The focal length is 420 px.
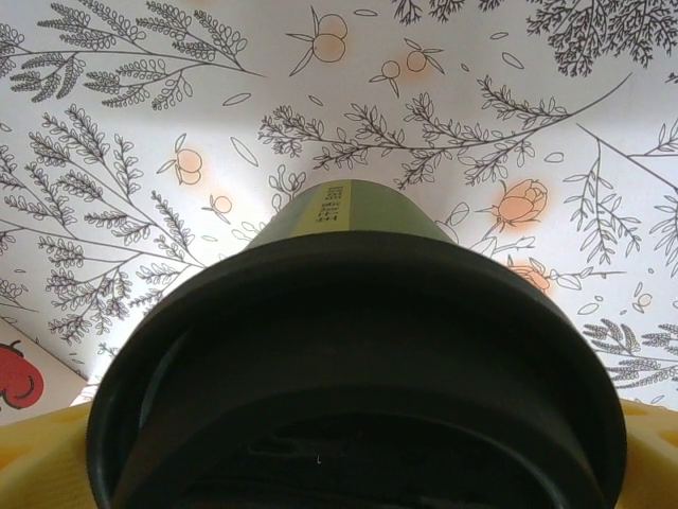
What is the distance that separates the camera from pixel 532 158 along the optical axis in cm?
15.5

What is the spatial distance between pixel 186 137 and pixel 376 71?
0.241 ft

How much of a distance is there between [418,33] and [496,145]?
0.160ft

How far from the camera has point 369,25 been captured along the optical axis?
139 millimetres

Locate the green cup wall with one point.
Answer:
(344, 217)

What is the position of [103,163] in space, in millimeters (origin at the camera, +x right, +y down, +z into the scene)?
(-92, -35, 158)

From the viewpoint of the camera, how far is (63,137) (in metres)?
0.15

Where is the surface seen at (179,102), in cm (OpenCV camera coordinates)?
(-5.9, -5.5, 14.9)

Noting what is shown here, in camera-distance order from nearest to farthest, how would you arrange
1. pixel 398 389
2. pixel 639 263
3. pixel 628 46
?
pixel 398 389, pixel 628 46, pixel 639 263

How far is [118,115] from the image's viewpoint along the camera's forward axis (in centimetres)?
15.1

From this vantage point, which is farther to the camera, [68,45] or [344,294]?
[68,45]

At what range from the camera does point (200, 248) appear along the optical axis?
0.561 ft

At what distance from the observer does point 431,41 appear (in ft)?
0.46

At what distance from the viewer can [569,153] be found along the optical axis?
0.505 feet

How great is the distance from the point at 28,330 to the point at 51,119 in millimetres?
99

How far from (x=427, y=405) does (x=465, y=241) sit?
12.7 cm

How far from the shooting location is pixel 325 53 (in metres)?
0.14

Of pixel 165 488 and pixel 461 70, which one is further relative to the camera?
pixel 461 70
